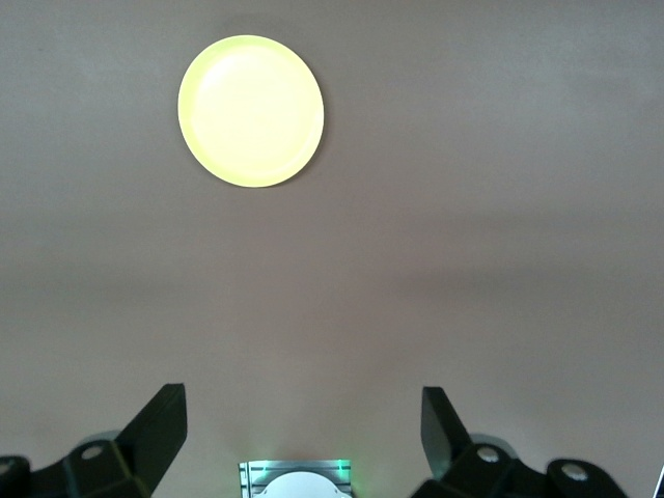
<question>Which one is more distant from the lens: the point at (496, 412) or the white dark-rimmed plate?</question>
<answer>No white dark-rimmed plate visible.</answer>
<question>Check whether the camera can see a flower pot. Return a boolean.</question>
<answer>False</answer>
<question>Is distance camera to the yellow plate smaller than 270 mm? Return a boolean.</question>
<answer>False</answer>
